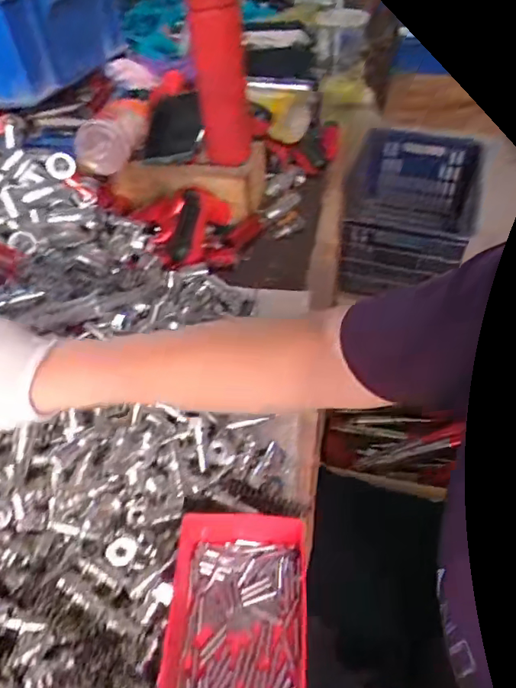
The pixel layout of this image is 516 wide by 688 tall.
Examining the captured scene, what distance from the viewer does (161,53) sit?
101.3 cm

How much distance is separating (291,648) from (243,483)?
0.470ft

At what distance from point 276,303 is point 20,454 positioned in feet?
1.170

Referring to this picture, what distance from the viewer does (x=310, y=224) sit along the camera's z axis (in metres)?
0.796

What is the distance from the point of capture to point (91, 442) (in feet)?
1.549

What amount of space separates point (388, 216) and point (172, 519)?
1537mm

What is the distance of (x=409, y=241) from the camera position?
1463 millimetres

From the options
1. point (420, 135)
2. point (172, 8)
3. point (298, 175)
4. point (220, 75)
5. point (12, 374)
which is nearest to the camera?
point (12, 374)

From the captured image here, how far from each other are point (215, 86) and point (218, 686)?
0.999 m

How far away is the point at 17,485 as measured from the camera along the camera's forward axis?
1.432ft

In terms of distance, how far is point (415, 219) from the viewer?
1796 mm

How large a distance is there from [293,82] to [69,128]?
1.571 feet

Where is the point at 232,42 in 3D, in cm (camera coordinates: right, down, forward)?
(-4.5, -53.3, 95.7)

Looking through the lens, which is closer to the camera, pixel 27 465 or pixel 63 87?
pixel 27 465

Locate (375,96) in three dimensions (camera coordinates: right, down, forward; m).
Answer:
(0.429, -0.907, 1.986)

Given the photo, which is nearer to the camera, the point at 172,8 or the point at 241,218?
the point at 241,218

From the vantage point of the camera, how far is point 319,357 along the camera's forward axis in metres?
0.446

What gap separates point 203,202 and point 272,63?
0.528 metres

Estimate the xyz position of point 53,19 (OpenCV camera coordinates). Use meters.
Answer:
(-0.295, -0.469, 0.783)

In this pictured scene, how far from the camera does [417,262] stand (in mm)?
1419

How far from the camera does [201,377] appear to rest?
43.4cm

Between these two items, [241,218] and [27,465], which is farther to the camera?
[241,218]

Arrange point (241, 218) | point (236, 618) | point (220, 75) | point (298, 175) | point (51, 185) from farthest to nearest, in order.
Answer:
point (220, 75)
point (298, 175)
point (241, 218)
point (51, 185)
point (236, 618)
